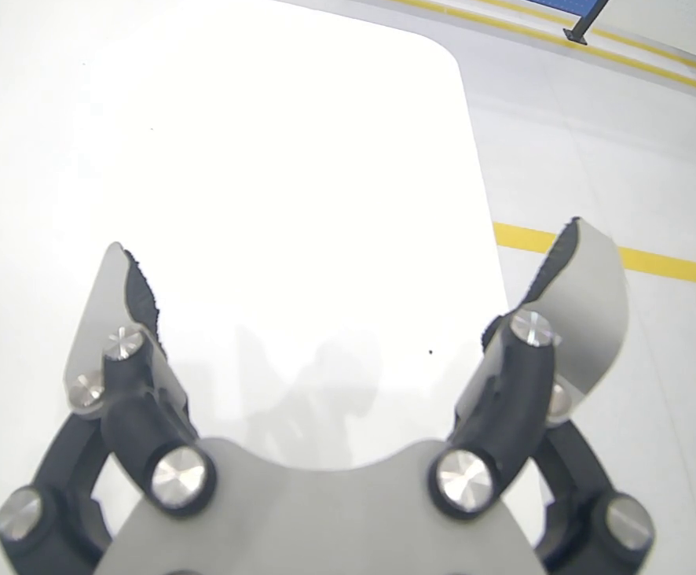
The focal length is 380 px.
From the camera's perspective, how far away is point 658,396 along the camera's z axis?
116.7 cm

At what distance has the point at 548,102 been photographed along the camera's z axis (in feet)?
5.696

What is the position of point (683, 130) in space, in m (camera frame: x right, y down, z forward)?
(1.773, -0.807, 1.881)

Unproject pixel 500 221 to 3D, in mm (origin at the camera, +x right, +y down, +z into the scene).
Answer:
(541, -231, 1334)

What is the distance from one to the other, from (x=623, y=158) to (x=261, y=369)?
2.031 metres

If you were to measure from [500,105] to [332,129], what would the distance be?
168.2cm

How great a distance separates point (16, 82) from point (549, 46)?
8.538 ft

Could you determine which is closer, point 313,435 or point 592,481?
point 592,481

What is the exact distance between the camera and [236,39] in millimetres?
322

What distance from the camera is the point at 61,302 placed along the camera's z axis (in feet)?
0.645

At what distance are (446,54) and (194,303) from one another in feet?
1.224

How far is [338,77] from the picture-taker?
12.99 inches

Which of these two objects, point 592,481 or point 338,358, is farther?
point 338,358

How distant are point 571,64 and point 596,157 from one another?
2.555 feet

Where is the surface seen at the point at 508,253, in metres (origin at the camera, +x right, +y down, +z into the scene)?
(0.543, -0.113, 1.290)

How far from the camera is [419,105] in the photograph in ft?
1.104

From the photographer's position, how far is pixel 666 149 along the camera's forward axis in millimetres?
1763

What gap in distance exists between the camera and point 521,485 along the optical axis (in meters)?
0.213

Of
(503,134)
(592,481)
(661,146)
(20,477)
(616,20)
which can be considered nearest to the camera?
(592,481)

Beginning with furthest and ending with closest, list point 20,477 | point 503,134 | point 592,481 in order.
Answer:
point 503,134 > point 20,477 > point 592,481

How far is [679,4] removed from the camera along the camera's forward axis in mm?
1864

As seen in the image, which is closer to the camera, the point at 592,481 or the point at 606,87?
the point at 592,481

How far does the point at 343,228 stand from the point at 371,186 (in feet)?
0.155
